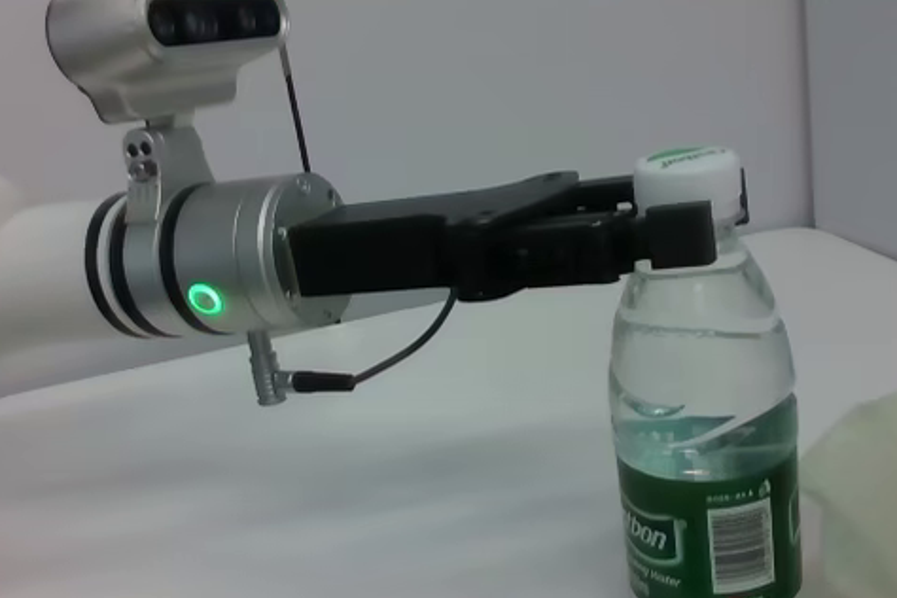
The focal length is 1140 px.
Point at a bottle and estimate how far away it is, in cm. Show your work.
Pixel: (701, 352)
Edge pixels: (611, 422), (795, 410)
Size in pixels = √((795 - 611)² + (422 - 410)²) = 184 px
True size ≈ 5.8 cm
Depth = focal length · true size / size in pixels = 1140 · 5.8 / 184 = 35.9 cm
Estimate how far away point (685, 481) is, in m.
0.361
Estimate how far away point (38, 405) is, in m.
0.710
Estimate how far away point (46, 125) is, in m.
0.695
